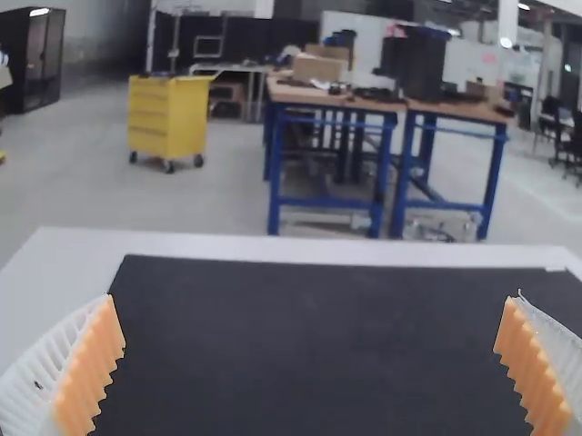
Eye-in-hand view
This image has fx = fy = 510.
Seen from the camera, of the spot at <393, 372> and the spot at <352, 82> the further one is the spot at <352, 82>.
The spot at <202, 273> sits 0.90 meters from the camera.
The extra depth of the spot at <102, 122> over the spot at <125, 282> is 5.44 meters.
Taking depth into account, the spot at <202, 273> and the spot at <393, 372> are 0.41 meters apart.
